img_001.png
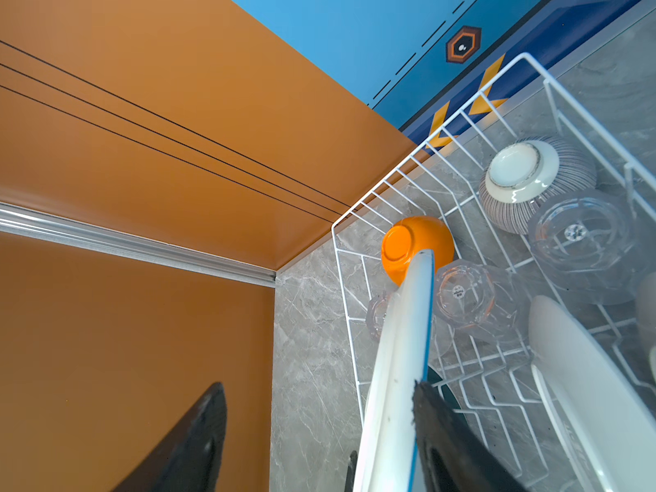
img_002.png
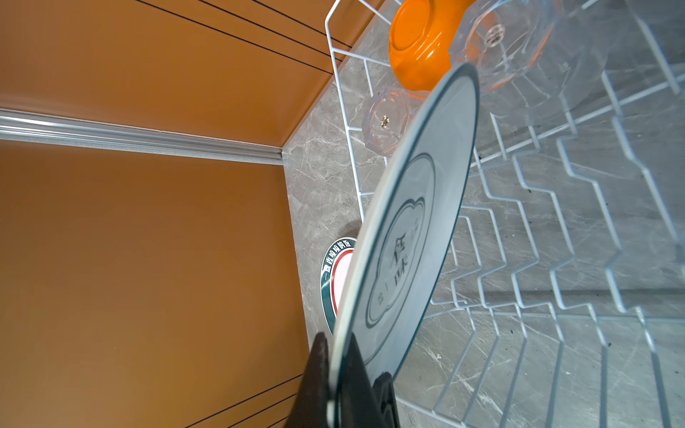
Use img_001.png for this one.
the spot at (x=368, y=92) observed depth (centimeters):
41.6
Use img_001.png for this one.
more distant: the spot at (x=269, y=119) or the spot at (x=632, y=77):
spot at (x=269, y=119)
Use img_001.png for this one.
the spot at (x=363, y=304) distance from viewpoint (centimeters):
55.0
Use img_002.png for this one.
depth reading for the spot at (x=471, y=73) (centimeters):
10.0
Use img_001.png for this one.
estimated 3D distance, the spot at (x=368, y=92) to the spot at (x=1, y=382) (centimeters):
80.6
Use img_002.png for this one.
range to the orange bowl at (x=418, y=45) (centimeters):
25.8
